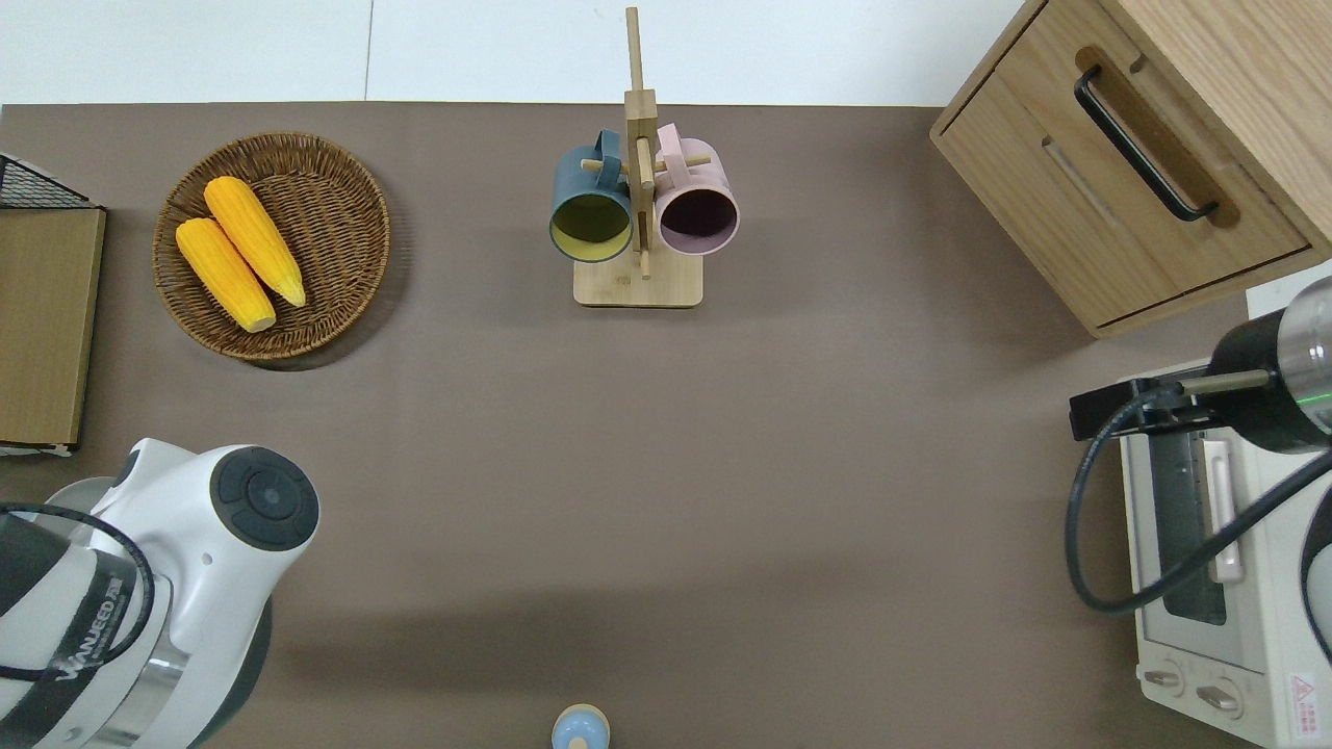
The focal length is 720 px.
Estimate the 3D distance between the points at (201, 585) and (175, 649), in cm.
3.4
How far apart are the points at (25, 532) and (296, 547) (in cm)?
12.4
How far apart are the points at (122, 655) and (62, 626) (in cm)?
3.1
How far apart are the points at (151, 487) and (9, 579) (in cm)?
9.7
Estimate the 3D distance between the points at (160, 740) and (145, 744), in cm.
0.7
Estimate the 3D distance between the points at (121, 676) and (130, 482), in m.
0.18
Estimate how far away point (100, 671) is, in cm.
35.8
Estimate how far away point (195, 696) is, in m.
0.39
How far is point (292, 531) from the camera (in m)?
0.43
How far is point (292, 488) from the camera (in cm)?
44.3
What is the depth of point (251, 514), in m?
0.41
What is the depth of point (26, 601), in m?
0.34
